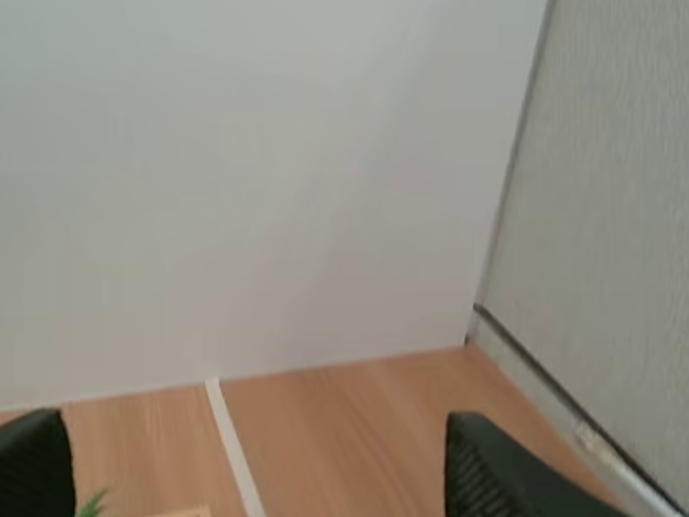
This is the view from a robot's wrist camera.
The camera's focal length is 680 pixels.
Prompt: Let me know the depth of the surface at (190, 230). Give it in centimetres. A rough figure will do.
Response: 52

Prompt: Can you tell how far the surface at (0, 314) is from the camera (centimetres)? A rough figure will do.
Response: 49

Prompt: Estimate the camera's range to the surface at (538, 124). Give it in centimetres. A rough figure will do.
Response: 56

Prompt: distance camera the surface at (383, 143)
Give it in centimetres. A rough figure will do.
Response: 54

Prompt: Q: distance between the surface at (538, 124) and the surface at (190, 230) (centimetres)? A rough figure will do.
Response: 29

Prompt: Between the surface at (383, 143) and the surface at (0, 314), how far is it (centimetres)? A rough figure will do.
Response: 32

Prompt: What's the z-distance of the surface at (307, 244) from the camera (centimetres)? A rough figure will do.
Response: 56

